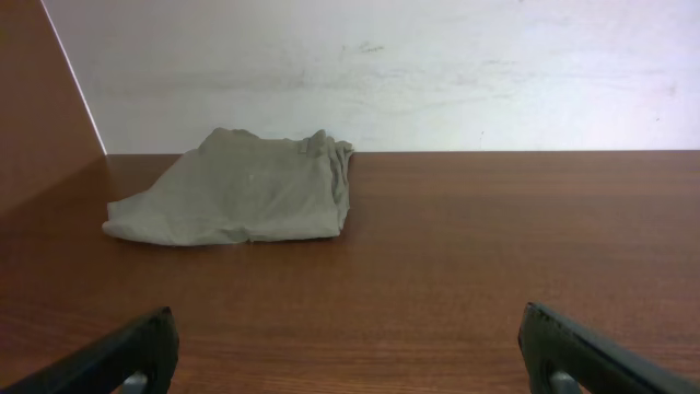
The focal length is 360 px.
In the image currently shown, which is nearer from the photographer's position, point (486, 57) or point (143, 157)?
point (486, 57)

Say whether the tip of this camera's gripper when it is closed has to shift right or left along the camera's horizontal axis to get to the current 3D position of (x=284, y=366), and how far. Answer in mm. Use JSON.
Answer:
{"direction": "left", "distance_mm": 51}

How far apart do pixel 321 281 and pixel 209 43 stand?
1.458ft

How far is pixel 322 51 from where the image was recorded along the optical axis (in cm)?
56.1

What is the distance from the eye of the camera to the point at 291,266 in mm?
380

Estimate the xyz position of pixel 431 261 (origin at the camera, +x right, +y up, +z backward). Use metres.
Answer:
(0.085, -0.066, -0.376)

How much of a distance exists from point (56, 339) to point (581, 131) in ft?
2.402

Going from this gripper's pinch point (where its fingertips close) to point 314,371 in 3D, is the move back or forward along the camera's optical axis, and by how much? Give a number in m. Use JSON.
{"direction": "forward", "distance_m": 0.176}

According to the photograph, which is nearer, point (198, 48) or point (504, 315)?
point (504, 315)

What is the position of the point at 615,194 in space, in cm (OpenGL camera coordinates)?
(35.4, 0.5, -47.2)

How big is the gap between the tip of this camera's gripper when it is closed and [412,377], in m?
0.201

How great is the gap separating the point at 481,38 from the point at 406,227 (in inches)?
12.51

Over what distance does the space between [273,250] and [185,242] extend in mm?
103

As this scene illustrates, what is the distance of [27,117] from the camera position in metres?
0.545

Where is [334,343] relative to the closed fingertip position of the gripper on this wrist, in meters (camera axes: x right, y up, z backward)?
(-0.013, -0.086, -0.198)

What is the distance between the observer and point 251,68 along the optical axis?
0.585 metres

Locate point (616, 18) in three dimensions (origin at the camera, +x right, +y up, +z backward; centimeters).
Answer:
(37.6, 25.6, -49.9)

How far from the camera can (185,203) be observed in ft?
1.449

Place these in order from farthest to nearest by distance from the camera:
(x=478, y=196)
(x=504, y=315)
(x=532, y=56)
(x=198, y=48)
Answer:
(x=198, y=48), (x=532, y=56), (x=478, y=196), (x=504, y=315)

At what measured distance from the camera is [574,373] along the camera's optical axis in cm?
7.3

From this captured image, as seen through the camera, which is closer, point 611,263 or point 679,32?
point 611,263

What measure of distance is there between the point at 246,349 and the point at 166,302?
0.108 meters

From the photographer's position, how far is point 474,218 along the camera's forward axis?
441 mm

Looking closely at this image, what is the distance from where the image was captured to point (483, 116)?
23.01 inches

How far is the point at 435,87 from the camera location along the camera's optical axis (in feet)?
1.870

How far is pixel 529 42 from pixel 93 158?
0.779m

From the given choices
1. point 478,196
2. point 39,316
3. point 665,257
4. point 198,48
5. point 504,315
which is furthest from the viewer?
point 198,48
